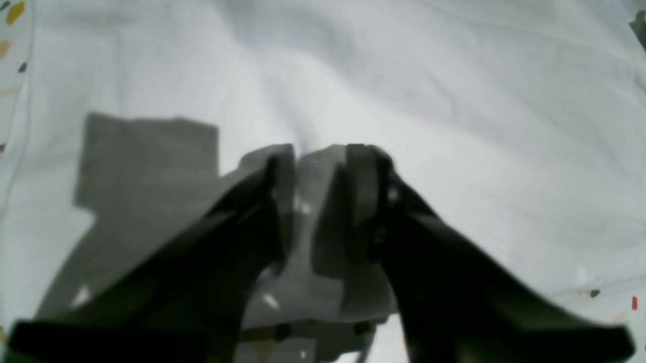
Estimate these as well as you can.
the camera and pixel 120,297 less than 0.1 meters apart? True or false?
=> True
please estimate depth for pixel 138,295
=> 0.051 meters
